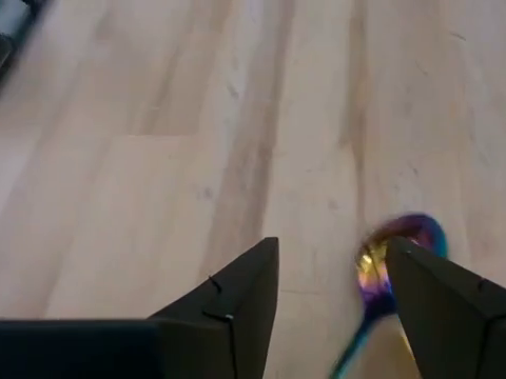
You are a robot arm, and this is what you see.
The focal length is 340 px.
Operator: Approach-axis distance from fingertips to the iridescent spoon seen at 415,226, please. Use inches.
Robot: 1.7 in
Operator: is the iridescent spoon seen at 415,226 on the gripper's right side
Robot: Yes
